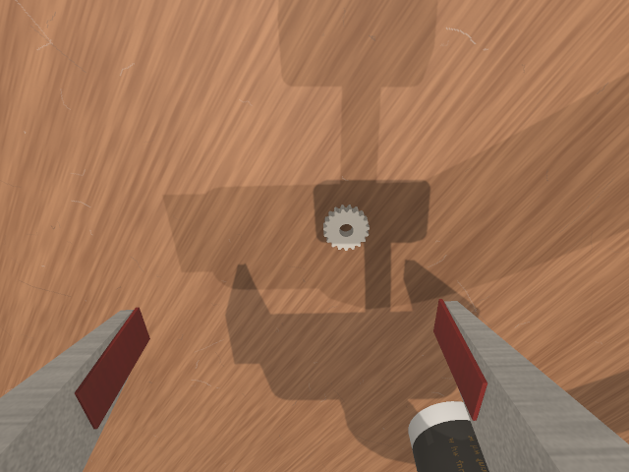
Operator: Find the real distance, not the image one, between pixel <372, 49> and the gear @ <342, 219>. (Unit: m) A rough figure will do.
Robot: About 0.08m, straight-line.
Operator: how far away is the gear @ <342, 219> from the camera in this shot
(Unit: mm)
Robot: About 183mm.
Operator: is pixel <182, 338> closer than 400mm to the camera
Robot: Yes.
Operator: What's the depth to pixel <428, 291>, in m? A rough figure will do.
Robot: Roughly 0.21m from the viewpoint.
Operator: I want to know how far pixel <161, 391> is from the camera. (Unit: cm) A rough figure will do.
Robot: It's 26cm away.
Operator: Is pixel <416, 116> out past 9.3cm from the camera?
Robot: Yes.
